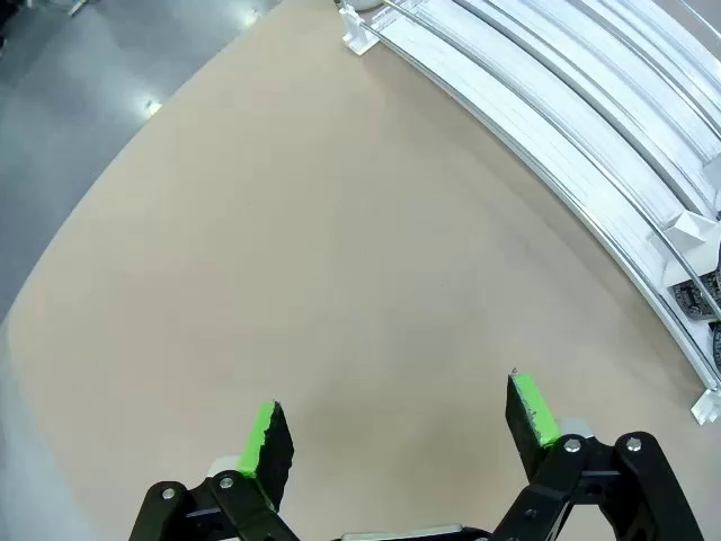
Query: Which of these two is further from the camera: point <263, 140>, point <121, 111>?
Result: point <121, 111>
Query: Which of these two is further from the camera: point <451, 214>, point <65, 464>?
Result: point <65, 464>
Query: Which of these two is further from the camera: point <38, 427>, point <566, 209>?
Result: point <38, 427>
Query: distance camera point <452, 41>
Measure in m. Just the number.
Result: 0.250
